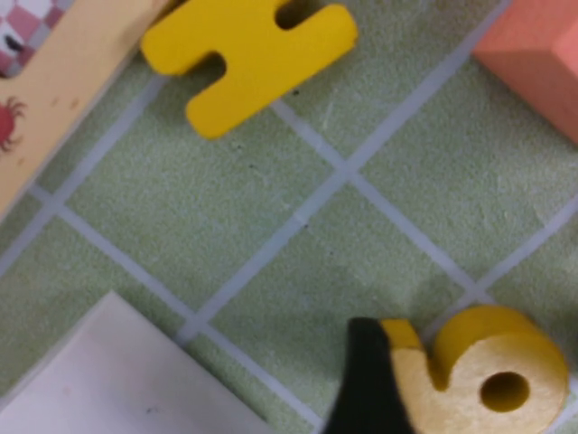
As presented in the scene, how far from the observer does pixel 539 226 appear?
0.371ft

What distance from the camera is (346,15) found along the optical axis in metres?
0.093

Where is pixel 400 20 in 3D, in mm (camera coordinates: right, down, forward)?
(21, -38, 104)

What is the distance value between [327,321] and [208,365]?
28 mm

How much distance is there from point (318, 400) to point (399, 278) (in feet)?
0.112

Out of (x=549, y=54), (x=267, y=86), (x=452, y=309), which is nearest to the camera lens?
(x=549, y=54)

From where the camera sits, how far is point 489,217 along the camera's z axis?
0.370ft

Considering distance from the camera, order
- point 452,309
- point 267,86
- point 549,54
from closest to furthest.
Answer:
point 549,54 → point 267,86 → point 452,309

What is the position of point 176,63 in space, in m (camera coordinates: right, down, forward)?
(-0.020, -0.028, 0.096)

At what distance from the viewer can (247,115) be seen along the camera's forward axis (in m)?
0.098

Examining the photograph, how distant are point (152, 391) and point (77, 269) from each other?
1.19 inches

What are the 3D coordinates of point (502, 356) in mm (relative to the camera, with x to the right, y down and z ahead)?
(41, 26, 108)

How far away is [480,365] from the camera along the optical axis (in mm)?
109

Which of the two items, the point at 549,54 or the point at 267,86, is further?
the point at 267,86

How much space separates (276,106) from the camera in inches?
4.25

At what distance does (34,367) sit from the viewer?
12.2 centimetres

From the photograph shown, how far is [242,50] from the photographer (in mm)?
95

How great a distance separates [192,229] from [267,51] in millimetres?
40

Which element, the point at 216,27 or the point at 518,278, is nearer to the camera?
the point at 216,27

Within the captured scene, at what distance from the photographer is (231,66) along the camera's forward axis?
96mm

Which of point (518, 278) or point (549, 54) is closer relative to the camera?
point (549, 54)

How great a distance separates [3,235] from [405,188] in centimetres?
8.4

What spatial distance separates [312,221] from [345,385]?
3.9cm
